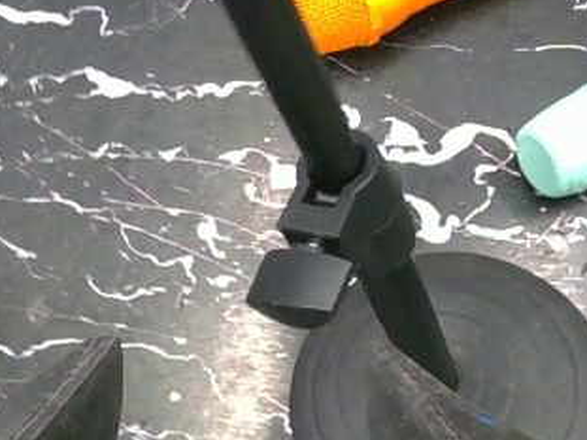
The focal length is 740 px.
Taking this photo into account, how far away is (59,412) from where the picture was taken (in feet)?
0.330

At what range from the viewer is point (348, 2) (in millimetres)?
357

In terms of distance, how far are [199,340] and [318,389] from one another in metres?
0.073

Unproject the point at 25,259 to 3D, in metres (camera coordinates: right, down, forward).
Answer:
(-0.137, 0.020, 0.370)

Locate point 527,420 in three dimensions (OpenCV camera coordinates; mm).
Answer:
(81, 69, 256)

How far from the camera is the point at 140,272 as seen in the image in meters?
0.366

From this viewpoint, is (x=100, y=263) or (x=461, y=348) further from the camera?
(x=100, y=263)

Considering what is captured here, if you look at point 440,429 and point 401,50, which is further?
point 401,50

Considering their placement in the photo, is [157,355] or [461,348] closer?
[461,348]

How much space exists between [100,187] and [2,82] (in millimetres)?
86

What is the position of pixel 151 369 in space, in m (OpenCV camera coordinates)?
(-0.069, 0.072, 0.351)

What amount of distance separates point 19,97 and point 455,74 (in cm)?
23.2

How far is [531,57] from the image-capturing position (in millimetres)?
393

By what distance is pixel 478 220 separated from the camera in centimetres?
36.8

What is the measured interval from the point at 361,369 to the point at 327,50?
163mm

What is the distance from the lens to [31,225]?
1.232 feet

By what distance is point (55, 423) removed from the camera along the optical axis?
98 mm

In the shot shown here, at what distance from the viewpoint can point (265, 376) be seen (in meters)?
0.348

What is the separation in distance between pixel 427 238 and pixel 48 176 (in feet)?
0.647

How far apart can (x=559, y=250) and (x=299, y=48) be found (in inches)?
10.37

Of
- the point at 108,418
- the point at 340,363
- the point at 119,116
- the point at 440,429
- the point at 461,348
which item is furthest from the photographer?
the point at 119,116

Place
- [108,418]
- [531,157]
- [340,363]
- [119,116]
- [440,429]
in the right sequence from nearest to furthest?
[440,429]
[108,418]
[340,363]
[531,157]
[119,116]

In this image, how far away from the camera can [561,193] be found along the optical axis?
1.131 ft
